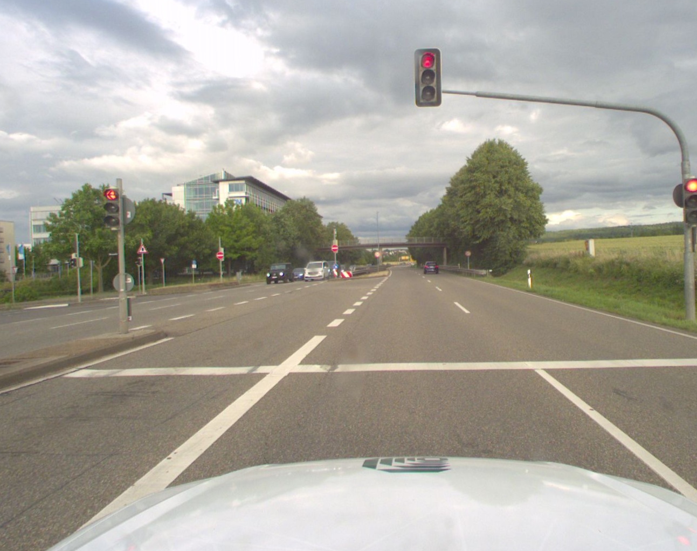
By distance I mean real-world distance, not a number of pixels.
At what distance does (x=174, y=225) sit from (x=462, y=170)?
33303 millimetres

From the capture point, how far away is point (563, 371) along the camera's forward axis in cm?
695

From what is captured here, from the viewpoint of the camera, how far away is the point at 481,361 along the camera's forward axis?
7678 mm

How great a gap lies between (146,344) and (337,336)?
3.75m

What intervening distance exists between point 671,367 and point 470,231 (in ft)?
142

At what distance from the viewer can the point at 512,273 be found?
45972mm

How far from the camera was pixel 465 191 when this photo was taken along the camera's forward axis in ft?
162

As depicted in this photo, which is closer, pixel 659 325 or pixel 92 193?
pixel 659 325

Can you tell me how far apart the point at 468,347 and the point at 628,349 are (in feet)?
8.56

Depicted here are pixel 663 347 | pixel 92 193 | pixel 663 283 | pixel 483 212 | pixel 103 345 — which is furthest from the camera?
pixel 92 193

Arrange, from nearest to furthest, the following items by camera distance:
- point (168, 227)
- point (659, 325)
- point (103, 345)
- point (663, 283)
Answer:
point (103, 345)
point (659, 325)
point (663, 283)
point (168, 227)

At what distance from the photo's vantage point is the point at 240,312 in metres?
17.4

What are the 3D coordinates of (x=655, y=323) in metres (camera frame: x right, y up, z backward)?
(7.07, -1.09, -11.39)

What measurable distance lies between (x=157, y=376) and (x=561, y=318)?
9893 millimetres

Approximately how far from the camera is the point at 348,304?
775 inches

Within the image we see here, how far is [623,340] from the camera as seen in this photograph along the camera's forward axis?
30.2 ft

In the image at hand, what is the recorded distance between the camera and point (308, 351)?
932cm

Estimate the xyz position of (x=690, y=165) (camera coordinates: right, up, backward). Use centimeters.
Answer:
(841, 264, -1196)

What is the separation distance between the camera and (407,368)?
7399 mm

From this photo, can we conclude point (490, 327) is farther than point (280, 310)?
No

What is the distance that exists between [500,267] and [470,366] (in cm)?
4340

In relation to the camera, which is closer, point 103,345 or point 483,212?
point 103,345

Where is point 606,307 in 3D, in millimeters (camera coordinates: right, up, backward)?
(7946, -958, -15302)
